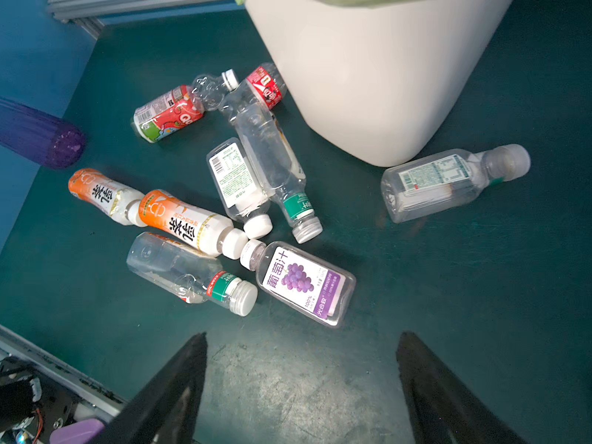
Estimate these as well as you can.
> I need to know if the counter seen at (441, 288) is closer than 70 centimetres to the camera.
yes
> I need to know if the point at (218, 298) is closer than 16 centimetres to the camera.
no
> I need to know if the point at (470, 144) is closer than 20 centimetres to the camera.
no
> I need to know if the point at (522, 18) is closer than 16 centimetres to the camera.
no
